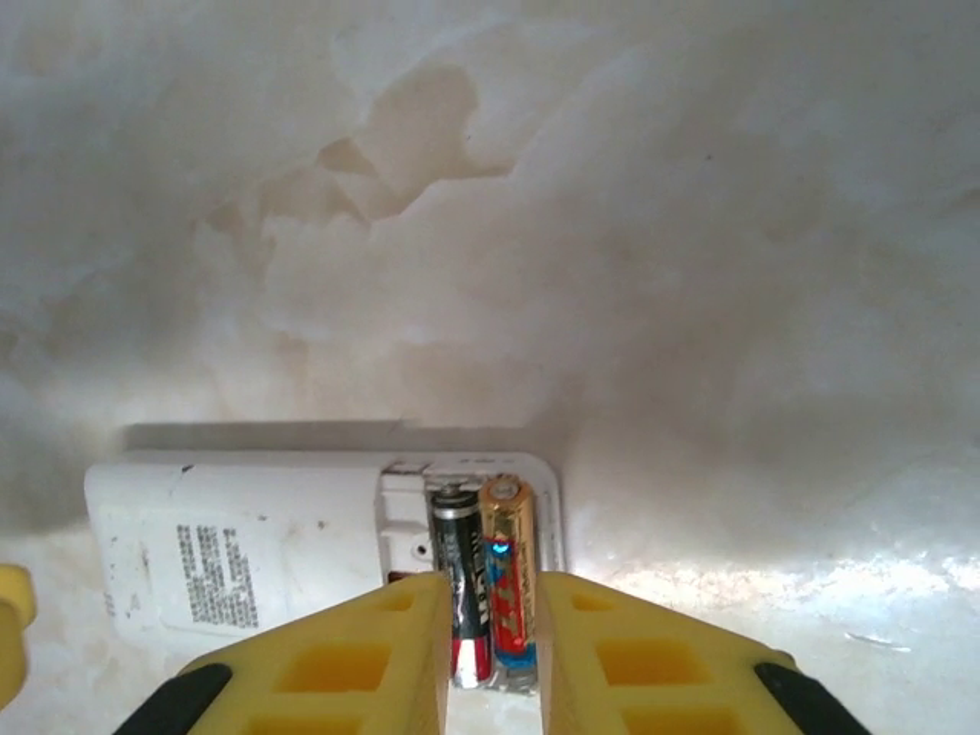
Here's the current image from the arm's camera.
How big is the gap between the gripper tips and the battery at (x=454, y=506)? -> 3.4 cm
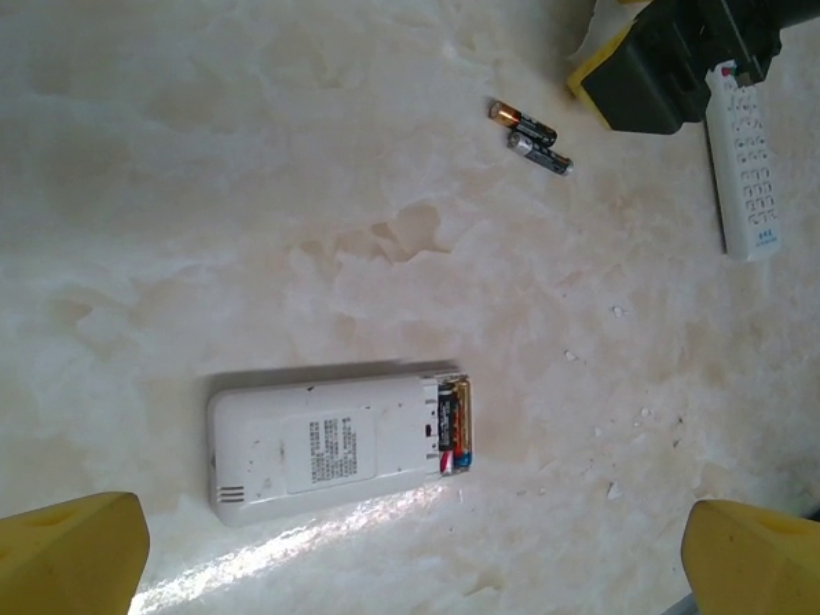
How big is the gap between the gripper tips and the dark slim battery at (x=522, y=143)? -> 24.9 cm
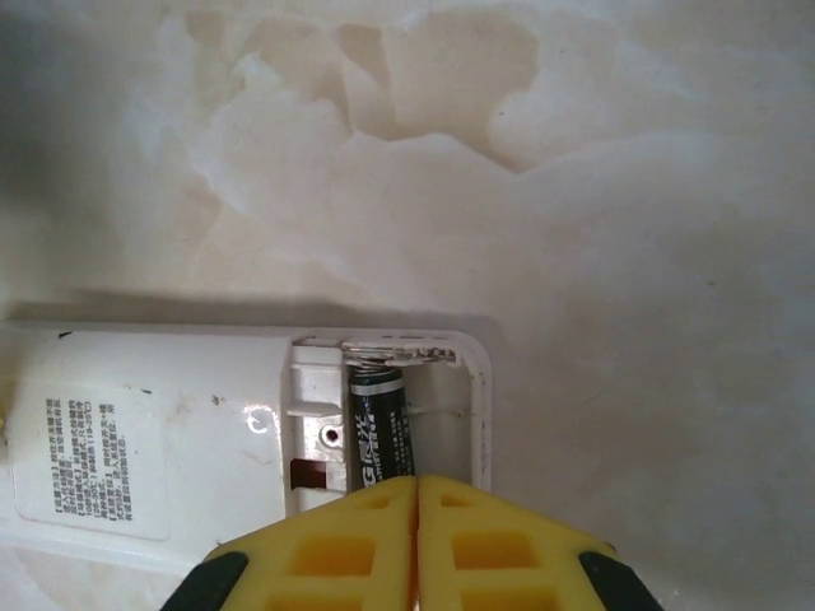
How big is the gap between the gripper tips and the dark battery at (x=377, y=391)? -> 2.1 cm
